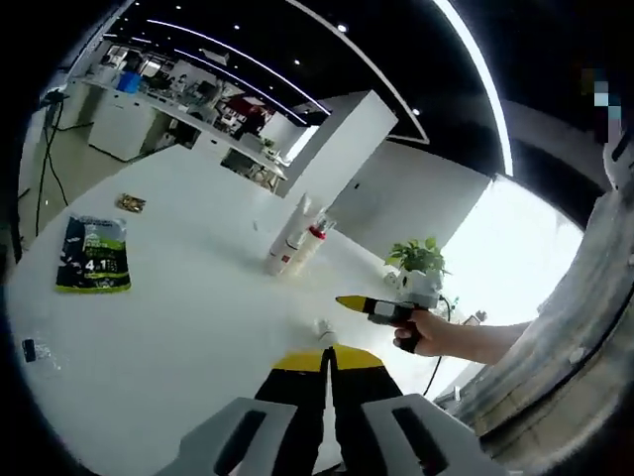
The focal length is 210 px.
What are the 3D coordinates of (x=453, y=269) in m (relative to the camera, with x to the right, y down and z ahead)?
(1.554, 0.222, 2.219)

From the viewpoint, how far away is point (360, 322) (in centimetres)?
52.0

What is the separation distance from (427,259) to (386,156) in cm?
309.3

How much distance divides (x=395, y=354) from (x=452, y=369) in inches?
17.02

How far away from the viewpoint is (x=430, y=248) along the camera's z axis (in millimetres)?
1142

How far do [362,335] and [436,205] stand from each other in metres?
2.70

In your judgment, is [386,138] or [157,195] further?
[386,138]

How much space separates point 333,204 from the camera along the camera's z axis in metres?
3.95

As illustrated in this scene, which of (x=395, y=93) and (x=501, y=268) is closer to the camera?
(x=501, y=268)

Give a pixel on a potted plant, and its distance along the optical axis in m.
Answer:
(416, 255), 1.074 m

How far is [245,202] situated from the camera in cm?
70.3

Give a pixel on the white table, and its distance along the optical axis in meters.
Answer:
[178,307], 0.210 meters

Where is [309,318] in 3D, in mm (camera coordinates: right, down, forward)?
(-32, 132, 395)

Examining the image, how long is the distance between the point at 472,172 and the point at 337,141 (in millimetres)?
1981

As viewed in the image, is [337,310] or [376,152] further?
[376,152]

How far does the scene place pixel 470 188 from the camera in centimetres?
228.5

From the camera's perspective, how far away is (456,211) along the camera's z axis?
2366mm

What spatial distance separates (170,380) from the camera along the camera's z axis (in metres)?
0.13

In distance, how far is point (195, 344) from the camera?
0.19m

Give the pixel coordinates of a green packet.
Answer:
(91, 255)
